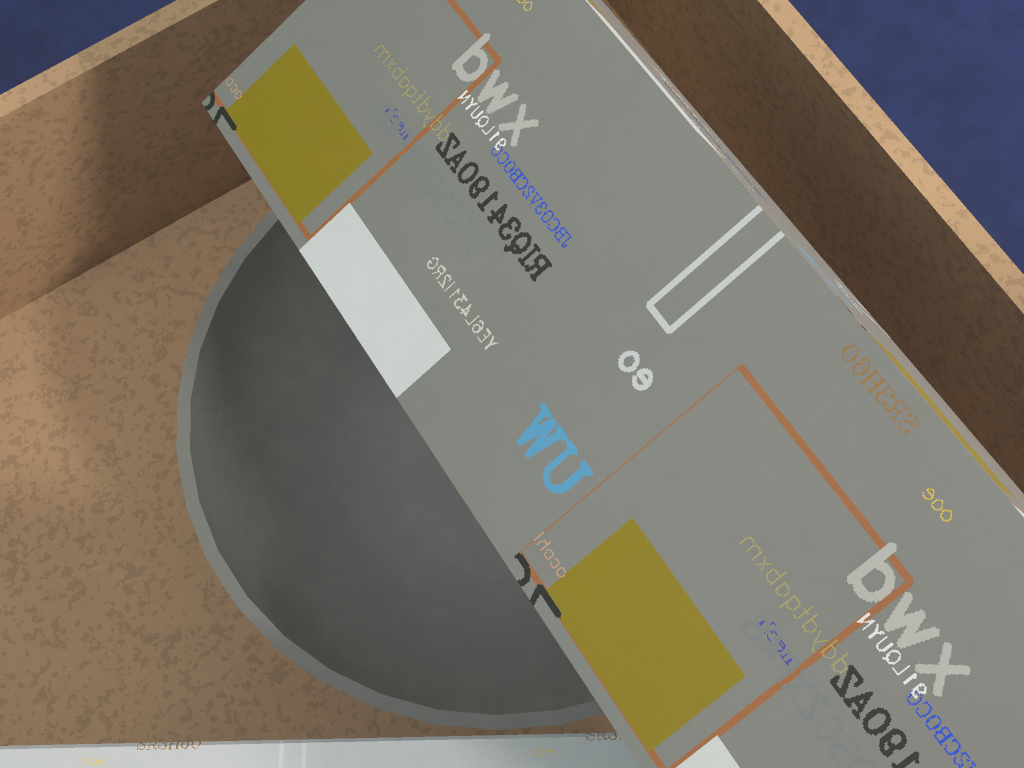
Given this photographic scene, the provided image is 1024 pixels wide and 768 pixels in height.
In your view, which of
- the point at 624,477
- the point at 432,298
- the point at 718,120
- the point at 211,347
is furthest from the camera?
the point at 718,120

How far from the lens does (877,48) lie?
17.45 inches

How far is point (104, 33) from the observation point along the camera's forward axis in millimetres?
464

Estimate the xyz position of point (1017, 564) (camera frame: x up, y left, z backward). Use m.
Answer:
(-0.025, -0.071, -0.230)

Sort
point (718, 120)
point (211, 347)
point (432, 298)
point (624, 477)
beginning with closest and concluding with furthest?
point (624, 477) < point (432, 298) < point (211, 347) < point (718, 120)

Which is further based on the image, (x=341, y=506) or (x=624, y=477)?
(x=341, y=506)

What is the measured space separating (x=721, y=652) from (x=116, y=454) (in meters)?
0.210

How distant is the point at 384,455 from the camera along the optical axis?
1.310 ft

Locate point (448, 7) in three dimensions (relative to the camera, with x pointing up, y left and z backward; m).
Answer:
(0.068, 0.011, -0.294)

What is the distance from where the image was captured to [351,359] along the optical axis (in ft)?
1.319

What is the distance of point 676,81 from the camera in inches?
17.21

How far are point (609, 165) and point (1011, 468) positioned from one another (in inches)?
6.02

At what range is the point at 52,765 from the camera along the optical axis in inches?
12.01

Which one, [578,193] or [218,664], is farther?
[218,664]

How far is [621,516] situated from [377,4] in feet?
0.357

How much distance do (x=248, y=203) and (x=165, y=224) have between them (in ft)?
0.074

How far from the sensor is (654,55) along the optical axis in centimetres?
44.2

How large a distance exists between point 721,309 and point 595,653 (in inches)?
2.27

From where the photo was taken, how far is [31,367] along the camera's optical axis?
1.380ft

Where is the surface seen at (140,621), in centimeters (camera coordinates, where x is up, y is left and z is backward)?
(-5.7, 8.9, -39.2)

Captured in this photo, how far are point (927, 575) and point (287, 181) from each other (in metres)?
0.137

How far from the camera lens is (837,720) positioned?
23.7cm

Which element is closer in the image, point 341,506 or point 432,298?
point 432,298
